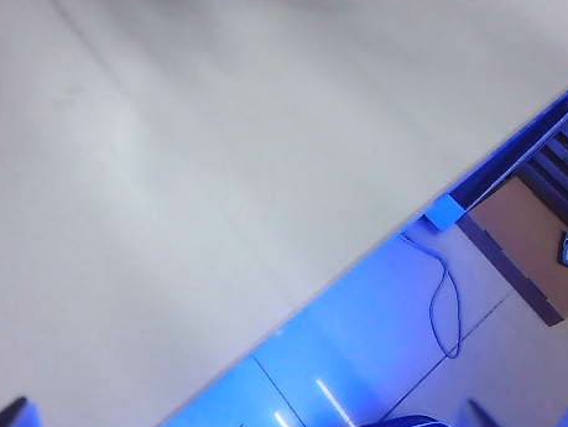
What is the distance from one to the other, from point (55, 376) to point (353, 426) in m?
0.821

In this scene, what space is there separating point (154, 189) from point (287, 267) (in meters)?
0.071

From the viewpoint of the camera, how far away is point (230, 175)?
0.271 m

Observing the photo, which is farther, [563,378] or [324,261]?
[563,378]

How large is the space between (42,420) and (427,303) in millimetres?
945

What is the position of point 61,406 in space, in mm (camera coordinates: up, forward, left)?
(-71, 215, 82)

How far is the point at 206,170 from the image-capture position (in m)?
0.270

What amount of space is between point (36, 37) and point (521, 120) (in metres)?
0.268

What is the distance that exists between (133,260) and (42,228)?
1.59 inches

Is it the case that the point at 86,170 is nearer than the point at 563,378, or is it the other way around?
the point at 86,170

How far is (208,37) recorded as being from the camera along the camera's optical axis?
30.7cm

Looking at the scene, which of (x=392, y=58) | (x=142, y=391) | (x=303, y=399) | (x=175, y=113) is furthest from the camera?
(x=303, y=399)

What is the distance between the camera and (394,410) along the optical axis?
3.223 ft

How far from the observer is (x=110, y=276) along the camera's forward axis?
0.786 ft

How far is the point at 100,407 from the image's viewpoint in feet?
0.713

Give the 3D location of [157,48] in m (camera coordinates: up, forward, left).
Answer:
(0.088, 0.298, 0.067)

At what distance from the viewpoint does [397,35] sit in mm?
334

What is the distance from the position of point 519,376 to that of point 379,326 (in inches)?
10.88

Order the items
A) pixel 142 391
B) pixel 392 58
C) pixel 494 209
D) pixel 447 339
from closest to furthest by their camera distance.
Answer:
1. pixel 142 391
2. pixel 392 58
3. pixel 447 339
4. pixel 494 209

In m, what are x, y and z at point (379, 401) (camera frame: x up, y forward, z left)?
(-0.322, 0.982, -0.164)

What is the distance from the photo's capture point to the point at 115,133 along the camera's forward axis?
0.886 feet

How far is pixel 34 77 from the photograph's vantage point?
276mm

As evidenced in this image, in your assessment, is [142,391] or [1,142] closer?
[142,391]
